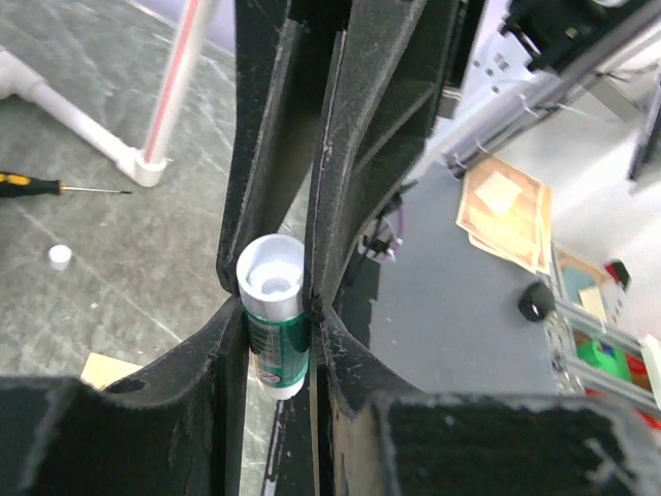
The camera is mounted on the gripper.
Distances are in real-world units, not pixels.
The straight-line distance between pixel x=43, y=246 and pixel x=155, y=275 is 4.6 inches.
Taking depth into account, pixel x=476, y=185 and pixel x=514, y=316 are 10.9 inches apart.
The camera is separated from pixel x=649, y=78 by 30.8 inches.
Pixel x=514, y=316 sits 32.2 inches from the camera.
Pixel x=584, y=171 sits 46.4 inches from the camera.
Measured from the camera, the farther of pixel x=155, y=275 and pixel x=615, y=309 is pixel x=615, y=309.
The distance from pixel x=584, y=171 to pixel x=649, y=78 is 16.6 inches.
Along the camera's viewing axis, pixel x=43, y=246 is 17.6 inches out.
